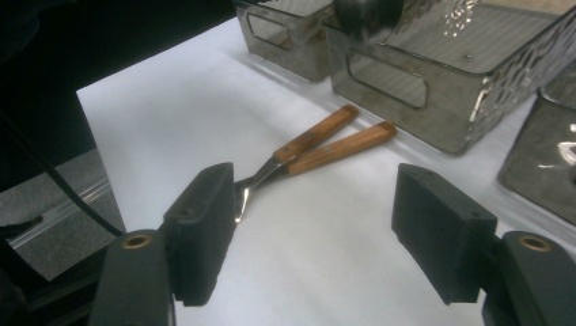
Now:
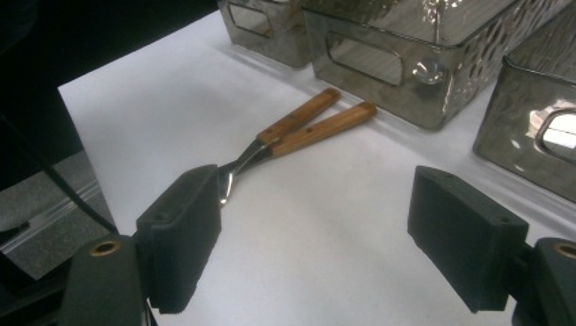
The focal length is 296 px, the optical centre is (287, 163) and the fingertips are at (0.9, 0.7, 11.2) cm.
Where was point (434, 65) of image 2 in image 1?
[460, 91]
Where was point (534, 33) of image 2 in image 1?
[571, 63]
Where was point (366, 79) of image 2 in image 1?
[386, 98]
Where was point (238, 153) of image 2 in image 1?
[254, 169]
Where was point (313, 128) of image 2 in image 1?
[330, 147]
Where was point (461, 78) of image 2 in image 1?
[487, 103]
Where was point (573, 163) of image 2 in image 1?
out of view
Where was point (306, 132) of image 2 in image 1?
[323, 151]
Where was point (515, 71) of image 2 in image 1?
[548, 103]
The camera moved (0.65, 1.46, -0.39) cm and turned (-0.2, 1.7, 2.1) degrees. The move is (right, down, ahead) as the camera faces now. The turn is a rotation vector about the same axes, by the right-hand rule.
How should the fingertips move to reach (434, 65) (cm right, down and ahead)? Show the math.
Match in image 1: (460, 91)
Lens distortion: small
With the camera's turn undone = (460, 91) rotated by (0.2, -1.7, -2.1) degrees = (446, 85)
Disparity in y = 85 - 65 = 20 px
Pixels from centre = 85 - 163 = -78 px
Depth = (focal length × move down - pixels from centre × move ahead) / disparity = (296 × 1.46 - (-78) × (-0.39)) / 20 = (432.16 - 30.42) / 20 = 401.74 / 20 = 20.1 cm
Right of the camera = (x - centre x) × depth / focal length = (434 - 287) × 20.1 / 296 = 10.0 cm
Down from the camera = (y - centre y) × depth / focal length = (65 - 163) × 20.1 / 296 = -6.7 cm
From the fingertips = (right, down, depth) - fingertips = (10.0, -6.7, 20.1) - (0.9, 0.7, 11.2) = (9.1, -7.4, 8.9) cm
Between the fingers? no
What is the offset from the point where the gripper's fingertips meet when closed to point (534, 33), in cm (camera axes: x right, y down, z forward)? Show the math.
Match in image 1: (571, 63)
Lens distortion: small
With the camera's turn undone = (571, 63) rotated by (0.2, -1.7, -2.1) degrees = (551, 55)
Disparity in y = 55 - 33 = 22 px
Pixels from centre = 55 - 163 = -108 px
Depth = (focal length × move down - pixels from centre × move ahead) / disparity = (296 × 1.46 - (-108) × (-0.39)) / 22 = (432.16 - 42.12) / 22 = 390.04 / 22 = 17.7 cm
Right of the camera = (x - centre x) × depth / focal length = (534 - 287) × 17.7 / 296 = 14.8 cm
Down from the camera = (y - centre y) × depth / focal length = (33 - 163) × 17.7 / 296 = -7.8 cm
From the fingertips = (right, down, depth) - fingertips = (14.8, -7.8, 17.7) - (0.9, 0.7, 11.2) = (13.9, -8.5, 6.5) cm
Between the fingers? no
